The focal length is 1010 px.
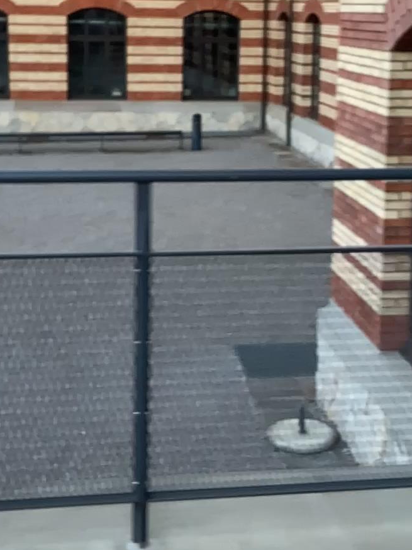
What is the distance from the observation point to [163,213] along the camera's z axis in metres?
2.64

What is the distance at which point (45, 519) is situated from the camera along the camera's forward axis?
2923 millimetres

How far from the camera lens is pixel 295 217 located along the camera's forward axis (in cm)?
268

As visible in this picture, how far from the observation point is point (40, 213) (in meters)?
2.60

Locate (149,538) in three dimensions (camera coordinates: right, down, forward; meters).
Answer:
(-0.15, 0.70, 2.84)

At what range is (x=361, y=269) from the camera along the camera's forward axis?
2727mm

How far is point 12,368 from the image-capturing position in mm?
2671

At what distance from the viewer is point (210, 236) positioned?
2.67m

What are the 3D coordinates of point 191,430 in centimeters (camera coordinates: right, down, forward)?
(-4, 41, 280)

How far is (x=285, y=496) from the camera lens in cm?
304

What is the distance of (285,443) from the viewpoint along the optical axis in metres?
2.83
